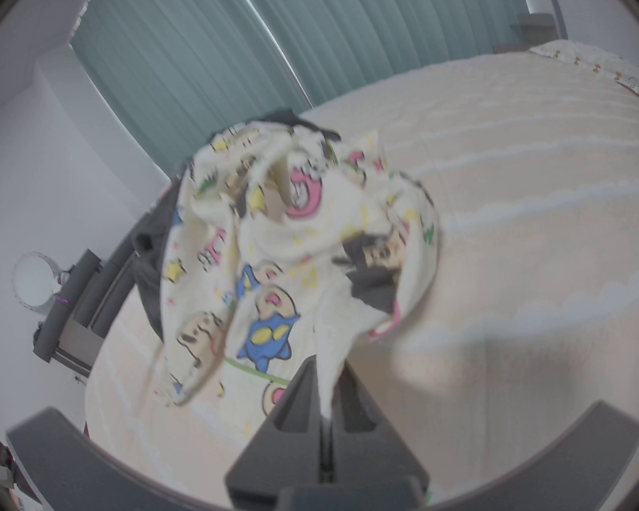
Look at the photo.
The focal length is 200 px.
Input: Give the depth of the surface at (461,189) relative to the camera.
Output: 122 millimeters
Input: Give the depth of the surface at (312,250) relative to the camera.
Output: 106 millimeters
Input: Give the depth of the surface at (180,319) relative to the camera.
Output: 134 millimeters
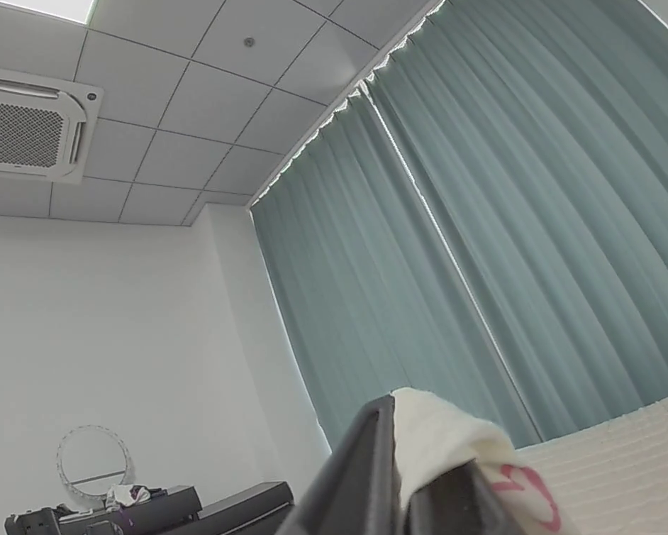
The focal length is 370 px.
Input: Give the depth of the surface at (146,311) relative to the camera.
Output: 2914 millimeters
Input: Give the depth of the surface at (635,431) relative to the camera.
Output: 988 millimeters
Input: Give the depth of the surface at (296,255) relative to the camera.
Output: 3072 millimeters
